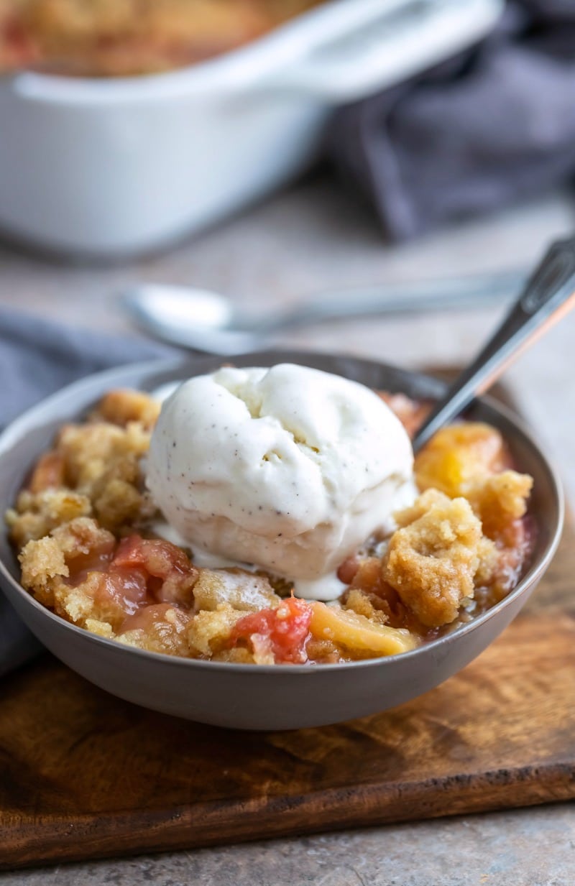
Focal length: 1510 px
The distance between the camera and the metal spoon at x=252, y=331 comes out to 54.9 centimeters.
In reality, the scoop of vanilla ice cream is 6.0 centimeters wide.
